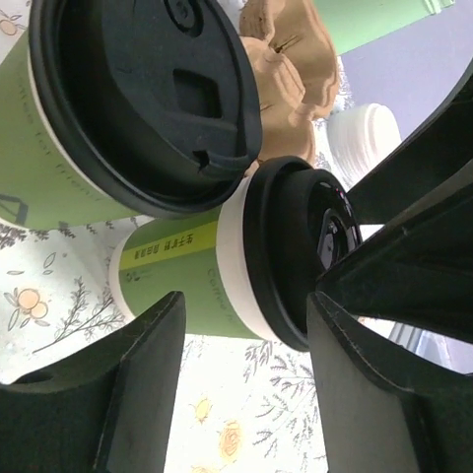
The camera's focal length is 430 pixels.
1. Would pulling the black lid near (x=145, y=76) toward the cup mean dragging it to the left in the image?
A. yes B. no
B
2. Which side edge of the image does the cup manage to be nearer to than the black lid, left or right?
A. right B. left
A
3. Rejecting the object shown higher in the frame, which of the cup or the black lid would be chosen?
A. the cup B. the black lid
A
